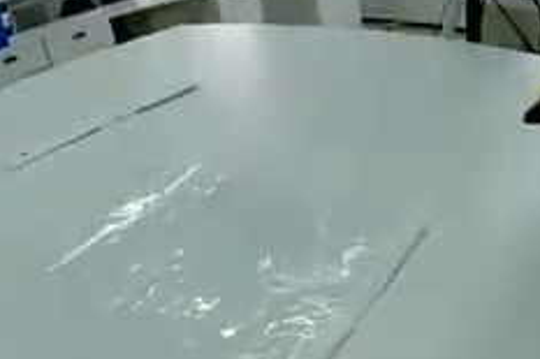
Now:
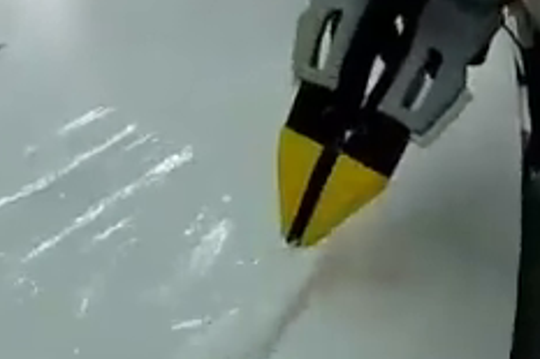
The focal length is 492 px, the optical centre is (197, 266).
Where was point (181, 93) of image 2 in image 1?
[359, 145]
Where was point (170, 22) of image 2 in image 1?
[353, 86]
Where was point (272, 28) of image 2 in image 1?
[443, 101]
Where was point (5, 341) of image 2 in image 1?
[178, 311]
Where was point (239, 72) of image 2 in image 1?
[411, 134]
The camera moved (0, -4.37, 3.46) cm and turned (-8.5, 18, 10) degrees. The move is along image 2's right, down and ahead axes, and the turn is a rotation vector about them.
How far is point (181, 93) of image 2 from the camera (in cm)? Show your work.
Same point in image 1: (359, 145)
Lens distortion: too large to triangulate
Depth by eye ≈ 38.5 cm
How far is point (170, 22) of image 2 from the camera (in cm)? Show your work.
Same point in image 1: (353, 86)
Lens distortion: too large to triangulate
Depth by eye ≈ 51.9 cm
